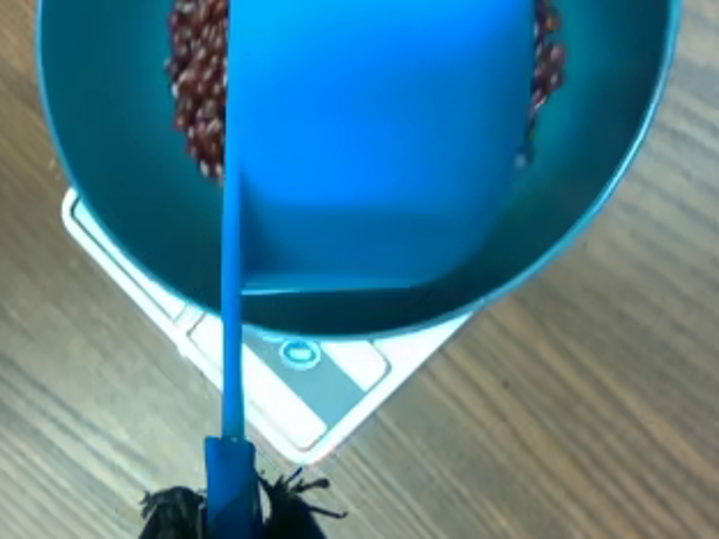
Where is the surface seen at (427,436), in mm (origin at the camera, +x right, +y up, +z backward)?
(25, -66, -303)

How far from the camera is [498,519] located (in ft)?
0.988

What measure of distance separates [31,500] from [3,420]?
0.041 meters

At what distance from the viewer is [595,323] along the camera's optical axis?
0.286m

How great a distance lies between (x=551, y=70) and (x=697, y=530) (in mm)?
175

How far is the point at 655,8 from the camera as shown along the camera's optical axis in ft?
0.588

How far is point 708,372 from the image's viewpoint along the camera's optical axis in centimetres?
28.1

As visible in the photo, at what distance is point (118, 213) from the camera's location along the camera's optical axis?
0.706 ft

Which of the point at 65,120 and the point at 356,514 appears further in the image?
the point at 356,514

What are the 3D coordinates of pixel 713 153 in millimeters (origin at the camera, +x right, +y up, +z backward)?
(119, 40, -272)

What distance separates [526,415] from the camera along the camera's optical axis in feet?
0.967

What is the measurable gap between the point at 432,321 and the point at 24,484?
254 millimetres

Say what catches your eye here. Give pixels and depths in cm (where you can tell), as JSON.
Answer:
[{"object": "scoop", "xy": [379, 56]}, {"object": "bowl", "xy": [104, 8], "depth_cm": 22.7}]

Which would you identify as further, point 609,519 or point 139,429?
point 139,429

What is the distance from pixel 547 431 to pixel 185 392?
148 millimetres

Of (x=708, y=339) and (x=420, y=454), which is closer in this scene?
(x=708, y=339)

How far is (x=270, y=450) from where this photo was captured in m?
0.316

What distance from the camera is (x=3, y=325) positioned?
338 millimetres
